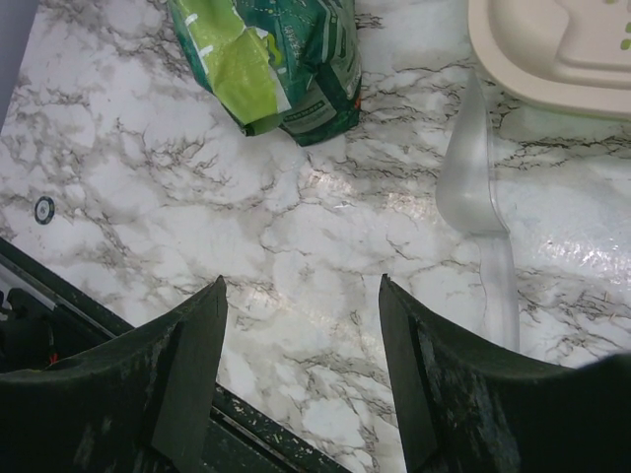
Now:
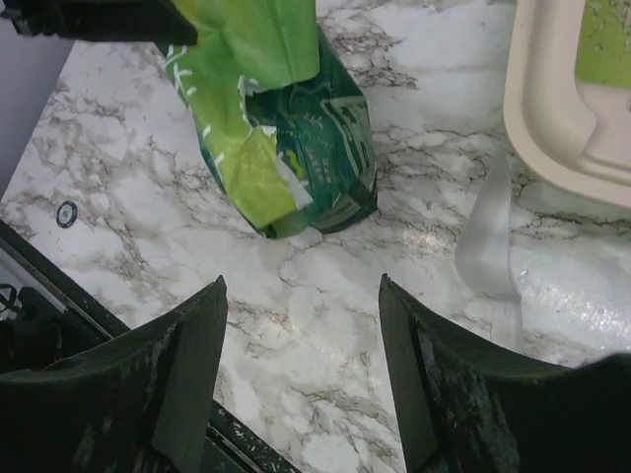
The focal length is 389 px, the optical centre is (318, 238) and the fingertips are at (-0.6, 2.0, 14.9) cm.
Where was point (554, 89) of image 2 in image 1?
out of view
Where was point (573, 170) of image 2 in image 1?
[548, 80]
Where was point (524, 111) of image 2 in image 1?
[489, 19]
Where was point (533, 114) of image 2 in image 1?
[500, 23]
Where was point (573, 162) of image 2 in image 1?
[547, 69]
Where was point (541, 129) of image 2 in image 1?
[509, 38]
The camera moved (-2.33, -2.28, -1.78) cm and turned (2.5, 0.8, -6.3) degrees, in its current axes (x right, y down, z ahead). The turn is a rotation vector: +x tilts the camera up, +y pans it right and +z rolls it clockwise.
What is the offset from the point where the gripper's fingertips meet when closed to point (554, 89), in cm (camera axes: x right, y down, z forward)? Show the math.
In image 1: out of view, so can't triangulate
Depth: about 23.3 cm
Right of the camera: about 14.4 cm
Down from the camera: about -9.1 cm
From the fingertips = (right, down, depth) - fingertips = (14.4, -9.1, 23.3) - (-0.6, 2.0, 14.9) = (15.0, -11.1, 8.4) cm
Between the fingers? no
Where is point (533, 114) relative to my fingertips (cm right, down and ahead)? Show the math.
In image 1: (500, 23)
Lens distortion: small
Without the rotation = (500, 23) rotated by (-2.5, -0.8, 6.3) degrees = (511, 66)
Shift in y = 66 - 114 = -48 px
Pixels from centre = 66 - 238 = -172 px
Depth = (focal length * move down - pixels from centre * move ahead) / shift = (389 * (-2.28) - (-172) * (-1.78)) / (-48) = (-886.92 - 306.16) / (-48) = -1193.08 / (-48) = 24.9 cm
Right of the camera: about 14.1 cm
Down from the camera: about -8.0 cm
From the fingertips = (right, down, depth) - fingertips = (14.1, -8.0, 24.9) - (-0.6, 2.0, 14.9) = (14.7, -10.0, 10.0) cm
Between the fingers? no
